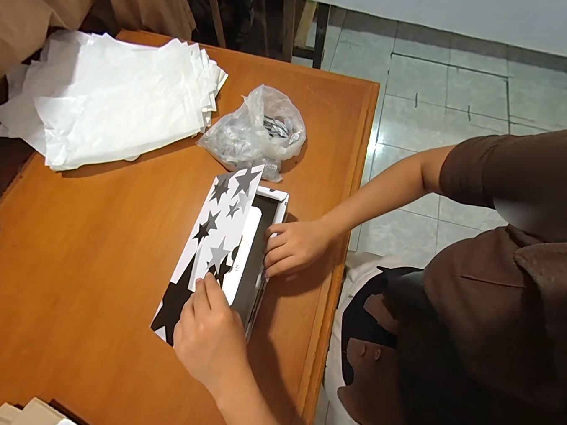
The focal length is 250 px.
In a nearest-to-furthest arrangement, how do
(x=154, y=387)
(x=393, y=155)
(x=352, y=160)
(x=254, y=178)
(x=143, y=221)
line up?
(x=254, y=178)
(x=154, y=387)
(x=143, y=221)
(x=352, y=160)
(x=393, y=155)

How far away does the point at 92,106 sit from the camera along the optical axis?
0.604 metres

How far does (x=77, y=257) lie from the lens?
51.8cm

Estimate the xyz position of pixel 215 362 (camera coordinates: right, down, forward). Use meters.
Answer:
(-0.076, 0.167, 0.274)

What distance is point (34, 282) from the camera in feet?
1.621

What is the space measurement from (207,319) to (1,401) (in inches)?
18.11

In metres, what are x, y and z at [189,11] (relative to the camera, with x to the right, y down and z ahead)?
(-0.316, -0.677, 0.827)

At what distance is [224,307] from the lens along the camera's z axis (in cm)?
29.5

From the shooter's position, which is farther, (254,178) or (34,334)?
(34,334)

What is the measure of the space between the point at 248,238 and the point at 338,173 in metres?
0.351

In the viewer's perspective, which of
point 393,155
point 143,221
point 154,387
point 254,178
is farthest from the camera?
point 393,155

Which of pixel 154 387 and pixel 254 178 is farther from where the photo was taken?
pixel 154 387

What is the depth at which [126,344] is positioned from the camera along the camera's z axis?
47.2cm

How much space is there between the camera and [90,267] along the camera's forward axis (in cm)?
51.0

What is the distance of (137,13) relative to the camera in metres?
0.702

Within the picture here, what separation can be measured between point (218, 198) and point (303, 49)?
4.557 feet

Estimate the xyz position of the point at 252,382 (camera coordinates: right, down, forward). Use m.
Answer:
(-0.036, 0.195, 0.282)

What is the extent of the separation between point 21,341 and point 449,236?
153.0cm

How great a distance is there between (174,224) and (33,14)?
0.535 metres

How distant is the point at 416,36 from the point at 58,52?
1936 mm

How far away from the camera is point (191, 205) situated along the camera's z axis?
22.31 inches

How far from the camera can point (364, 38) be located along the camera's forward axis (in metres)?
1.746

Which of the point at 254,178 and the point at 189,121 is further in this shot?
the point at 189,121
